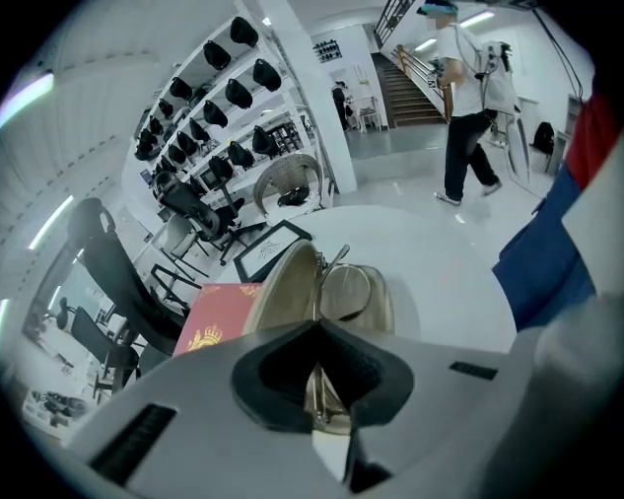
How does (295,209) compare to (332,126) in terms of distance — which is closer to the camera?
(295,209)

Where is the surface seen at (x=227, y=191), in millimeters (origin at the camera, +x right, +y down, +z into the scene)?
(-847, -575, 1317)

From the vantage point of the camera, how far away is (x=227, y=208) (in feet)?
5.06

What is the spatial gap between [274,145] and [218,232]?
3.194 feet

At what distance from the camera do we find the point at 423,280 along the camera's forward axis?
0.19m

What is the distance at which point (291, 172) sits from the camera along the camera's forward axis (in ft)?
3.53

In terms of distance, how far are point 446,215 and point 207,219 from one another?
7.134 ft

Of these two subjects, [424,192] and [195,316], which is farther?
[424,192]

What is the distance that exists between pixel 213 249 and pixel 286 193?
5.429 feet

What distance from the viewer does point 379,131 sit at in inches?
88.75

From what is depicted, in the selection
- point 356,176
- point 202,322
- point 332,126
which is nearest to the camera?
point 202,322

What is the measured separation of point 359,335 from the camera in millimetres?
76

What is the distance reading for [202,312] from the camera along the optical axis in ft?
0.61

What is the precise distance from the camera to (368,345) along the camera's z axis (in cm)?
7.0

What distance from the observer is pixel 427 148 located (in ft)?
4.09

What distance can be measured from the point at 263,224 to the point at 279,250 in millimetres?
1704

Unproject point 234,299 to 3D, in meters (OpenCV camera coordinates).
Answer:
(-0.103, 0.066, 0.179)

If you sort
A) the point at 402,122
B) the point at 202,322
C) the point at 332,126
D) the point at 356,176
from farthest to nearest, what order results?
1. the point at 402,122
2. the point at 356,176
3. the point at 332,126
4. the point at 202,322

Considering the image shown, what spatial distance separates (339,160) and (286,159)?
0.72 m

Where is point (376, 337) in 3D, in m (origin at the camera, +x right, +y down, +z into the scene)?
(0.036, 0.050, 0.073)

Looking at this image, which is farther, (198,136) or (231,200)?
(231,200)

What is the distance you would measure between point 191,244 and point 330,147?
1.91m

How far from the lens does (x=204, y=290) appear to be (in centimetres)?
21.4
